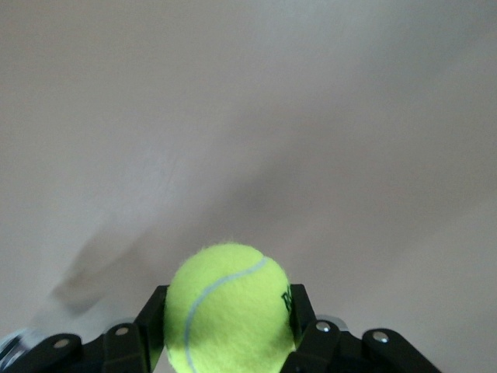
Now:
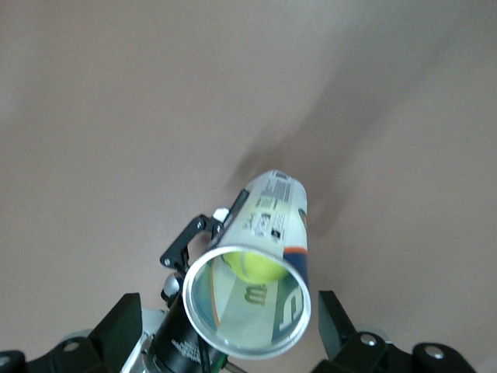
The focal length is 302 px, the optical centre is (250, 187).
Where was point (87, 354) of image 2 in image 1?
on the gripper
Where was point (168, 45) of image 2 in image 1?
[96, 132]
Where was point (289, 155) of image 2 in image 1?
[189, 233]
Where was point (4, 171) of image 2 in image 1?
out of view
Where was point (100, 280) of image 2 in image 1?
[27, 293]
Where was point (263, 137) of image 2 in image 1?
[170, 216]
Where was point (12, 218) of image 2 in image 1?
out of view
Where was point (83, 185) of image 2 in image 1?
[16, 221]
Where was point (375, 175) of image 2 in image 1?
hidden
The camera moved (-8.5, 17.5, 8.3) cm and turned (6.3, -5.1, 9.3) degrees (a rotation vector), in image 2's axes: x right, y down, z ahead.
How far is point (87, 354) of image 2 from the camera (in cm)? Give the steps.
In image 1: it moves with the camera, so can't triangulate
Depth ~ 9.9 cm
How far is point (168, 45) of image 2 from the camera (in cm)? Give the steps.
In image 1: (96, 132)
Lens distortion: small
Corrected for the turn = (96, 132) rotated by (-6.3, 5.1, -9.3) degrees = (126, 189)
Disparity in y = 189 - 45 = 144 px
Pixels from centre = 189 - 187 = 2 px
Depth = (focal length * move down - pixels from centre * move ahead) / disparity = (302 * 17.5 - 2 * 8.3) / 144 = (5285 - 16.6) / 144 = 5268.4 / 144 = 36.6 cm
